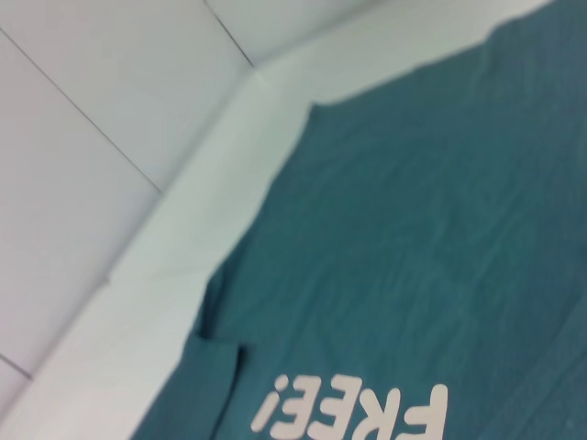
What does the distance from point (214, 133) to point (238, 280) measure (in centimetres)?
52.9

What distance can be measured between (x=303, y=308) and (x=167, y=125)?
0.66m

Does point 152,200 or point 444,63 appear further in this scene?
point 152,200

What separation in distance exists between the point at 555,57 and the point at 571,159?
16.0 centimetres

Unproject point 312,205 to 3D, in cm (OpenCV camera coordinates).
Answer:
(1.5, -1.9, 65.2)

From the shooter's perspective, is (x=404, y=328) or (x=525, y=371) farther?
(x=404, y=328)

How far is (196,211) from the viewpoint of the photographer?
87.6cm

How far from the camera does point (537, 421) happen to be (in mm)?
317

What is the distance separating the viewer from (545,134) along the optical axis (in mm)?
483

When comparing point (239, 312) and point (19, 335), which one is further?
point (19, 335)

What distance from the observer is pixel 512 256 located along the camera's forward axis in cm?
41.2

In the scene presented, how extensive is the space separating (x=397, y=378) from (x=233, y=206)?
0.45 m

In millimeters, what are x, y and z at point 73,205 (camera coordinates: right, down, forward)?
(-375, -26, 932)

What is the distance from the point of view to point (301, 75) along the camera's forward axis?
1.00 m

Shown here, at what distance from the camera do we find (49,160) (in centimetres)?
90.9

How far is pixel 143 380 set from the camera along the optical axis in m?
0.63

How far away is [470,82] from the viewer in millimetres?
620

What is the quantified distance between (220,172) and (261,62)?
1.264ft

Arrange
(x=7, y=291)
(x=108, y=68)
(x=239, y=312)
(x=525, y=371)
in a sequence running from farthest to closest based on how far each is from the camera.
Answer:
1. (x=108, y=68)
2. (x=7, y=291)
3. (x=239, y=312)
4. (x=525, y=371)

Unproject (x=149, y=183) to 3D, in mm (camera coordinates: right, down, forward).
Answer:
(-279, -70, 1036)

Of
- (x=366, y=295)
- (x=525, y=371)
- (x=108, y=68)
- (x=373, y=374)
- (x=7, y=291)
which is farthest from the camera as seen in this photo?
(x=108, y=68)

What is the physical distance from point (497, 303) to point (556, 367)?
6.7 cm

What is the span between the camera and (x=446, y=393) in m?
0.37
